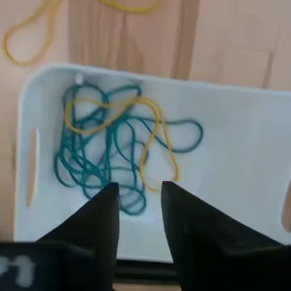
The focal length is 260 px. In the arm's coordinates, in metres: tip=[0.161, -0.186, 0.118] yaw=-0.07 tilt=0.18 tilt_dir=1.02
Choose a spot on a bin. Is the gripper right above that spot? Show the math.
Bin: at (246, 138)
Spot straight below the gripper: (118, 143)
Error right in the picture ≈ 0.117 m
Error up in the picture ≈ 0.002 m
Picture right, in the arm's axes = (cos(yaw), sin(yaw)) = (cos(-0.07), sin(-0.07)) = (0.998, -0.070)
Picture up, in the arm's axes = (-sin(yaw), cos(yaw)) = (0.070, 0.998)
Move = error right × picture right + error up × picture up = 0.117 × (0.998, -0.070) + 0.002 × (0.070, 0.998) = (0.117, -0.006) m
Target = tip + move = (0.161, -0.186) + (0.117, -0.006) = (0.278, -0.192) m
Distance to move = √(0.117² + (-0.006)²) = 0.117 m
Lined up (within 0.02 m)? 0.117 ≥ 0.02, so no
